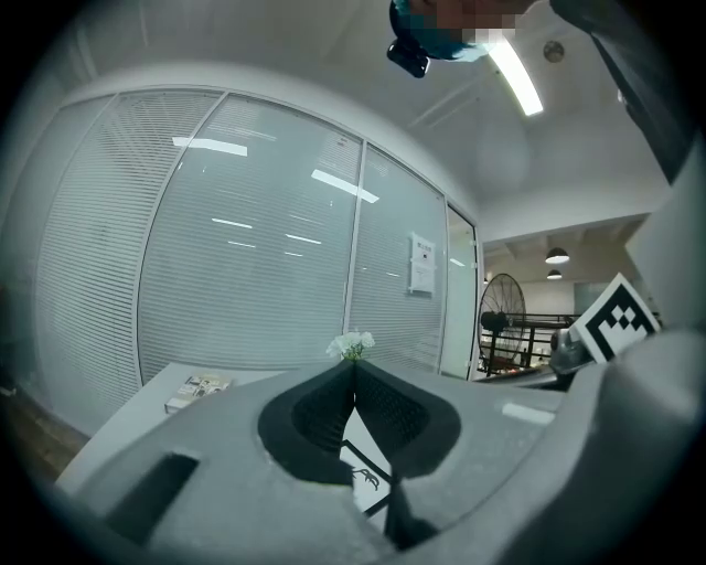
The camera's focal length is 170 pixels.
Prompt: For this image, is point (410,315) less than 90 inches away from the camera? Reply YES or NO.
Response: YES

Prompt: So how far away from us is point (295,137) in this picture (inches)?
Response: 32.2

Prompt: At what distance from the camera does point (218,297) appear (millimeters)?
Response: 624

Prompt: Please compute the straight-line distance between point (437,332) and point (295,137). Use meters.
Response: 1.907

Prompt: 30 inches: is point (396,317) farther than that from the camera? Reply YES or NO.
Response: YES

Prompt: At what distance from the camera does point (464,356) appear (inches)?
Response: 74.1

